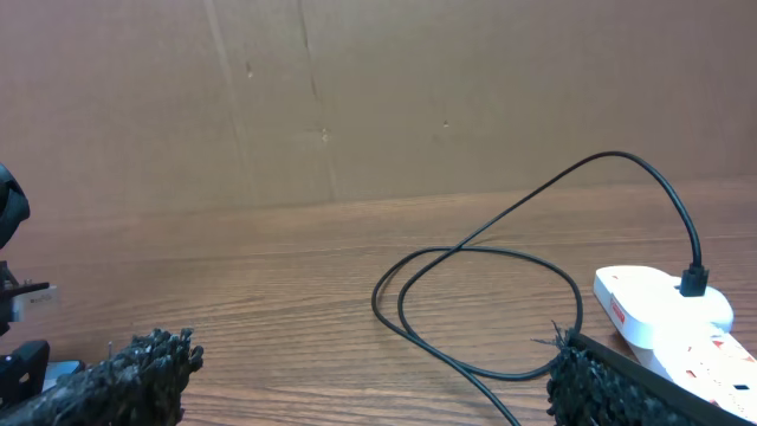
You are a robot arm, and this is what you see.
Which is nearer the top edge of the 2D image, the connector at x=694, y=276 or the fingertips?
The connector at x=694, y=276
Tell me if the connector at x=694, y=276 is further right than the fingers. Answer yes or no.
Yes
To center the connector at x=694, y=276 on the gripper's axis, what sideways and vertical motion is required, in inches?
9.4 in to the right, 3.6 in down
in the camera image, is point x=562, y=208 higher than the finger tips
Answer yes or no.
Yes
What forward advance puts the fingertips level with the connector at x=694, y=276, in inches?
6.6 in
